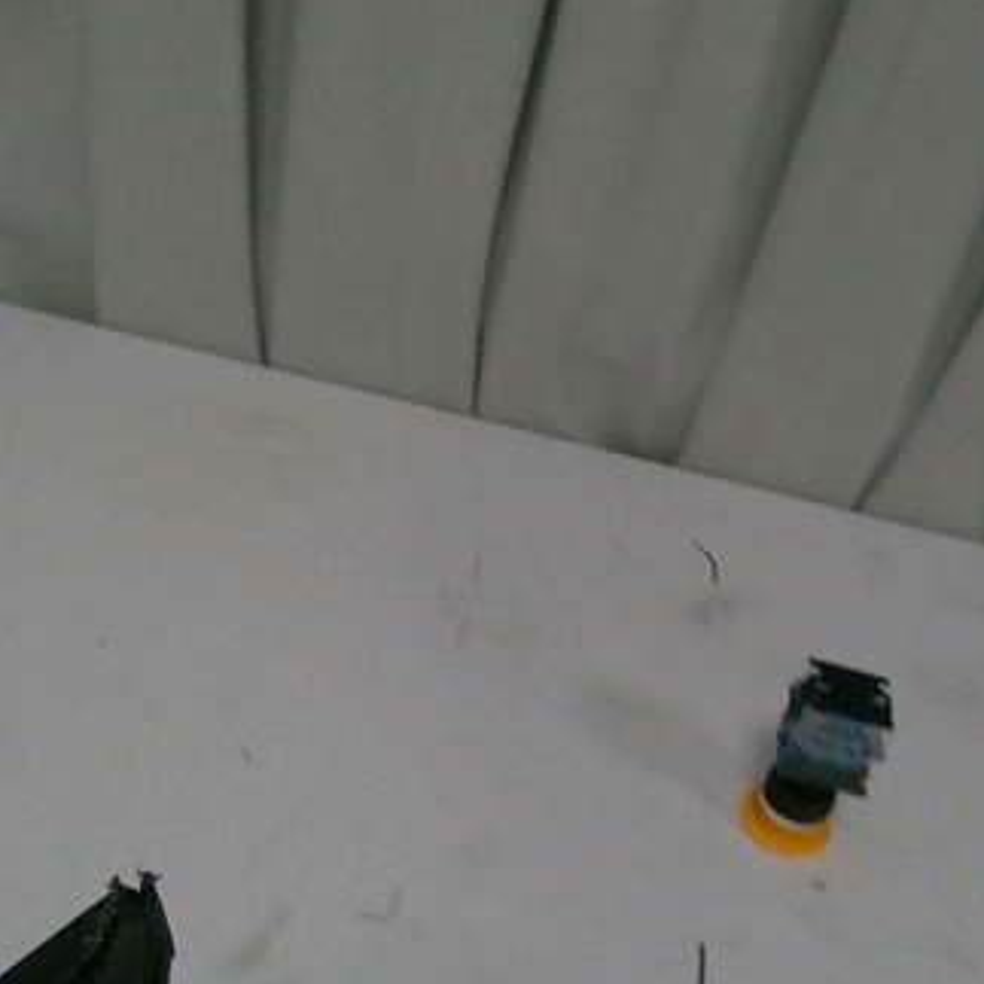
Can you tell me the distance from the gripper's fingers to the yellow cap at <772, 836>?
About 397 millimeters.
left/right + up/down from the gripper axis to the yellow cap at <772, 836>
Right: 86 millimeters and down: 240 millimeters.
